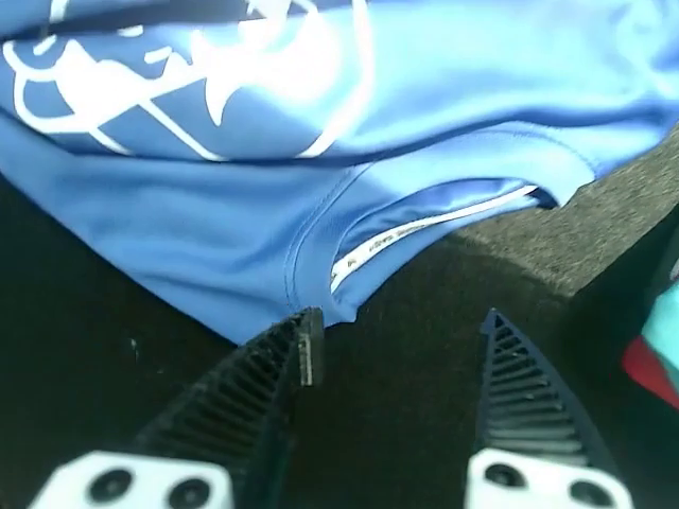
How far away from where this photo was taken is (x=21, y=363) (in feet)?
0.823

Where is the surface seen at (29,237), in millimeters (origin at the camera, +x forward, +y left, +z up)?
(231, 154, 9)

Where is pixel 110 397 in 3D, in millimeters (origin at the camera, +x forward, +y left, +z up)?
(257, 128, -76)

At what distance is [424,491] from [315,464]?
0.214ft

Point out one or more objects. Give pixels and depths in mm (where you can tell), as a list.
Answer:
- white strip (424, 225): 211 mm
- blue shirt (317, 139)

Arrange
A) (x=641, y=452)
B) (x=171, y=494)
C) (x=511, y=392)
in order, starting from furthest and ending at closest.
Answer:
(x=641, y=452) → (x=511, y=392) → (x=171, y=494)

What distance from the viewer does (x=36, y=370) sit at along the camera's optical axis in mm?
252

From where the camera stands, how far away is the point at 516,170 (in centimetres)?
20.0

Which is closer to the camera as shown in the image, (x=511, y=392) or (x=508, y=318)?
(x=511, y=392)

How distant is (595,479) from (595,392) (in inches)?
8.18

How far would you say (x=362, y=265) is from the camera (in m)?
0.213

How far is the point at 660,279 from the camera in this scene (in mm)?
238

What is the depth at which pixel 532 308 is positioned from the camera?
24.4 cm

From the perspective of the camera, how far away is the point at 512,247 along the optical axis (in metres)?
0.235

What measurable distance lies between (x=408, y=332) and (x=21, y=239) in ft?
0.641

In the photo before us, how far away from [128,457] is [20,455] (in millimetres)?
255

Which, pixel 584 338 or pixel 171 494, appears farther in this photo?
pixel 584 338

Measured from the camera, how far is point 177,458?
0.274 feet
